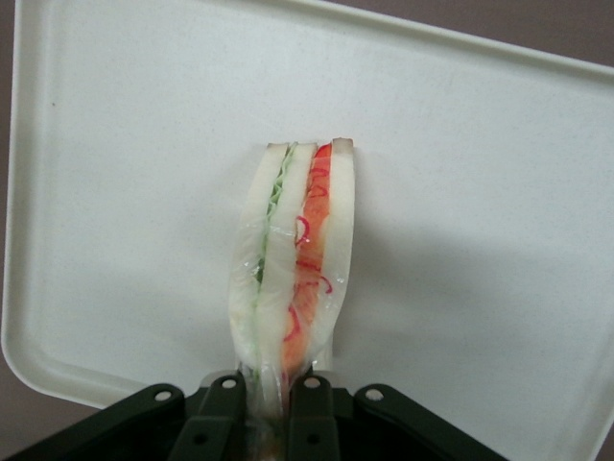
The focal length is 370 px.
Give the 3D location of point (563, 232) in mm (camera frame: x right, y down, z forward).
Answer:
(142, -1, 207)

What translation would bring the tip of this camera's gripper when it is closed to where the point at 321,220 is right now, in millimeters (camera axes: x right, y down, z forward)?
(17, -58, -18)

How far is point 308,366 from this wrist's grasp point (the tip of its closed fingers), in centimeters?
3.9

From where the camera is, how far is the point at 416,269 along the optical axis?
219 mm

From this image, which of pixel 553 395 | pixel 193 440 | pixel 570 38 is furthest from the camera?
pixel 553 395

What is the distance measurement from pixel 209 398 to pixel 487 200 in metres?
0.17

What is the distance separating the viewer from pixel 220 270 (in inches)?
9.05

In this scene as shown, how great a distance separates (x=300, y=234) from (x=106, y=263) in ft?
0.52

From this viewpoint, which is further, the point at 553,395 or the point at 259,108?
the point at 553,395

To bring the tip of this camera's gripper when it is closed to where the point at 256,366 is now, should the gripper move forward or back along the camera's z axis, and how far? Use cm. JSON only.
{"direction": "back", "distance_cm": 3.8}

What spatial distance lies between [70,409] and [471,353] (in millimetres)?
276

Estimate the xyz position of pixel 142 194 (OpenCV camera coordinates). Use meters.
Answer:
(-0.101, -0.025, 0.224)

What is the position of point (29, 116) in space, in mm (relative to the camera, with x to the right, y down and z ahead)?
(-164, -69, 216)

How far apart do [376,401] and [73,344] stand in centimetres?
23.1

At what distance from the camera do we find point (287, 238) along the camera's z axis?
140 millimetres

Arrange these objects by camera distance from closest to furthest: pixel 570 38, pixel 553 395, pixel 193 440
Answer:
pixel 193 440, pixel 570 38, pixel 553 395

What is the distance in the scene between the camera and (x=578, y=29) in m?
0.19

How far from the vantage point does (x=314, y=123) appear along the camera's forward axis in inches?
8.14

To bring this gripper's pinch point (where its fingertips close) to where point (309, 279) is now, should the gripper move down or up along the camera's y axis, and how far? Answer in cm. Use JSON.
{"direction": "up", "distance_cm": 3.7}

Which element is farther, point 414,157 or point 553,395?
point 553,395

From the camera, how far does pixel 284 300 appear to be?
0.423 ft

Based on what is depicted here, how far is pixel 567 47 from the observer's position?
18.8 centimetres

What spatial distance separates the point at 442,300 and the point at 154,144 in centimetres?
19.3

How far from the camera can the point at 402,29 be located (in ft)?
0.63

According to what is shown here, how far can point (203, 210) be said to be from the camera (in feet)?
0.73

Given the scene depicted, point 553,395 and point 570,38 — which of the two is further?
point 553,395

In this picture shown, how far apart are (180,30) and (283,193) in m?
0.12
